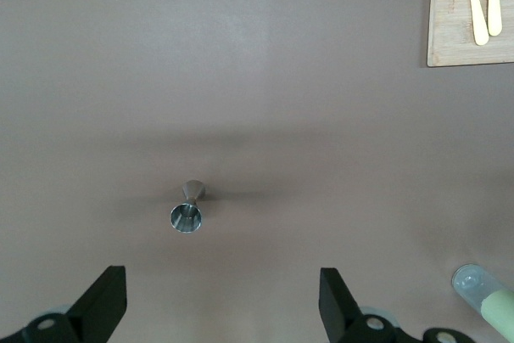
Where is the jigger left-right relative to the gripper fingers, and how far? Use cm. Return JSON. Positive means right.
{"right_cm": -8.2}
Please estimate how far the jigger lies ahead of the gripper tips along its pointing axis. Use cm. Return JSON.
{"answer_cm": 33.0}
